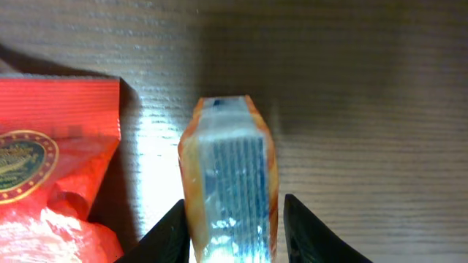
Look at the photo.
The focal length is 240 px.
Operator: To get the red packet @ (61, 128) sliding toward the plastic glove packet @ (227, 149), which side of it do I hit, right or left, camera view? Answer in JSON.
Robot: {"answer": "left"}
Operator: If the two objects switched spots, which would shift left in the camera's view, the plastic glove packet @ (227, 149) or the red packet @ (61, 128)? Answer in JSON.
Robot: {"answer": "the plastic glove packet"}
